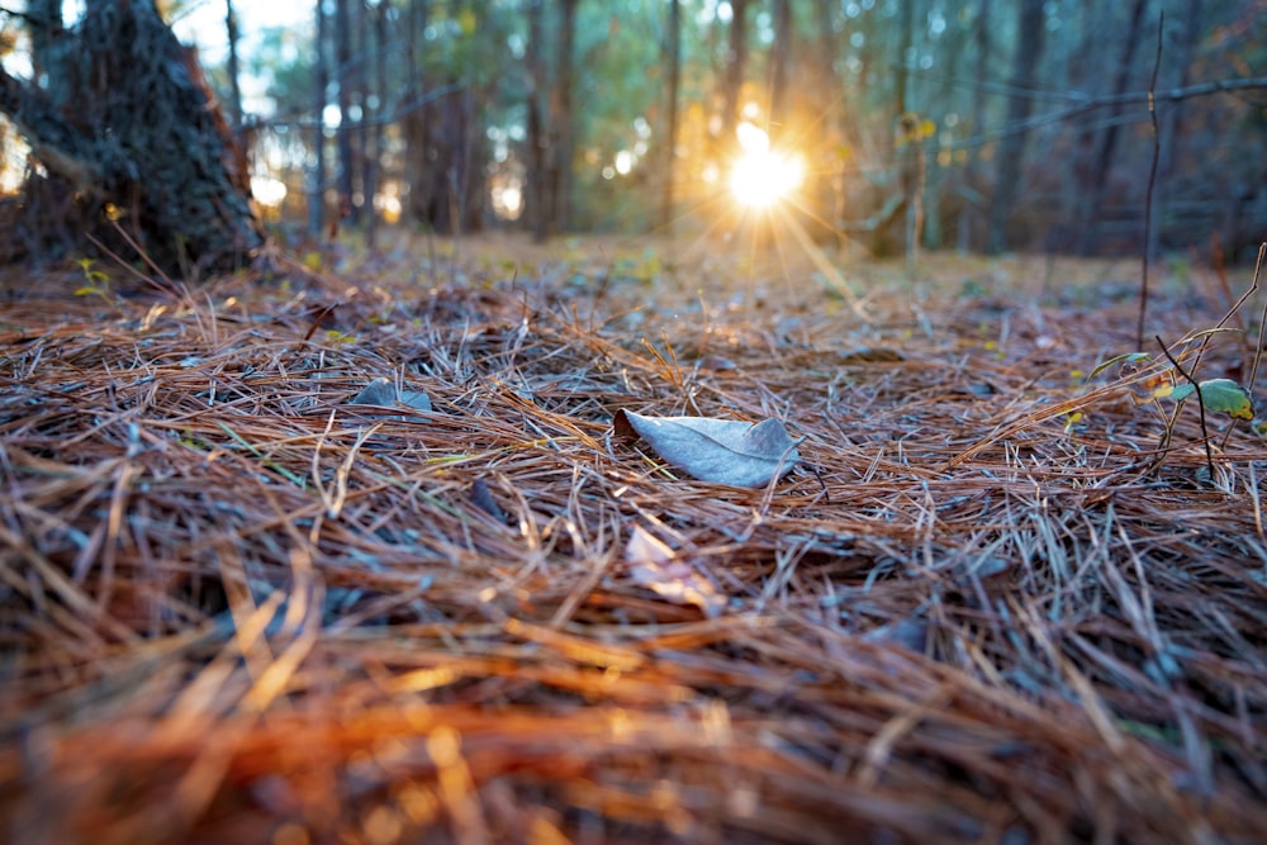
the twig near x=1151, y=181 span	11 inches
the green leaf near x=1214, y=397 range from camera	16 inches
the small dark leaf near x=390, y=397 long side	2 inches
